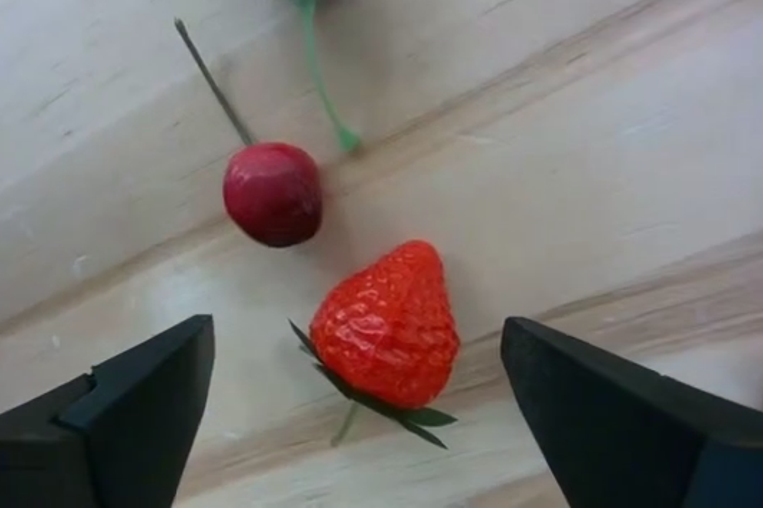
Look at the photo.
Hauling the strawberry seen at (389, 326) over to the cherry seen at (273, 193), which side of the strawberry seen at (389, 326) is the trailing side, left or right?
right
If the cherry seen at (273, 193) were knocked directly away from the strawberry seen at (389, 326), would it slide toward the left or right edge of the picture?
left
